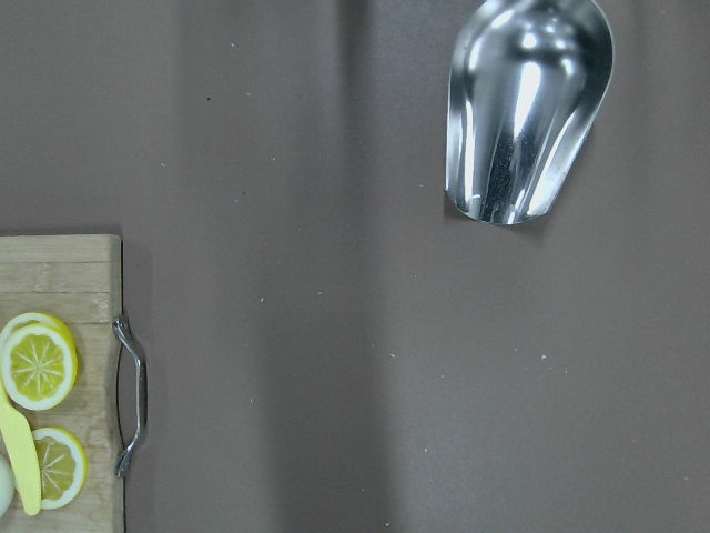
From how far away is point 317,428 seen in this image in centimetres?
36.9

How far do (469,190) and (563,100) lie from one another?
0.262ft

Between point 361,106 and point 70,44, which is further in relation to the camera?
point 70,44

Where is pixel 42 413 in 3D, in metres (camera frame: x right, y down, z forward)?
(-0.228, 0.108, 0.372)

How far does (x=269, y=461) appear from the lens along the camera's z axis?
37.3 centimetres

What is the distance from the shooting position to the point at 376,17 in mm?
369

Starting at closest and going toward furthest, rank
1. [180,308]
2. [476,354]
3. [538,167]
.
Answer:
[538,167] < [476,354] < [180,308]

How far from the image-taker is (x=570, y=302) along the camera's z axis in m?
0.35

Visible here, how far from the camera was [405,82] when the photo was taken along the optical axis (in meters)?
0.37

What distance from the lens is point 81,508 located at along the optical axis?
0.37m

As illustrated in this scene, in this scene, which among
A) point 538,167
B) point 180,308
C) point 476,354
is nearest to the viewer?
point 538,167

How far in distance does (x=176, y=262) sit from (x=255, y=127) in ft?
0.38

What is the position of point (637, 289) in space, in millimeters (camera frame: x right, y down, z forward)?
(190, 16, 346)

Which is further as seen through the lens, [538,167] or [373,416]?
[373,416]

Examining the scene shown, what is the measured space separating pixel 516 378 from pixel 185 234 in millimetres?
260

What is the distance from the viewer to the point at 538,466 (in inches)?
13.85

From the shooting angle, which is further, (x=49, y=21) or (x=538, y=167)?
(x=49, y=21)

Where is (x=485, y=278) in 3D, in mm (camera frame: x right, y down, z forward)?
(90, 9, 357)

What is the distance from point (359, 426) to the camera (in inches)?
14.41

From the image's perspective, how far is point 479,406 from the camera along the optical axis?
0.36 m

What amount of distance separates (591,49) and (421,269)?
17.5 centimetres

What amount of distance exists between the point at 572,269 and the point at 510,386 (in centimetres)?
9.1

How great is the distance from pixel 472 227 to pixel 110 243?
0.856 feet
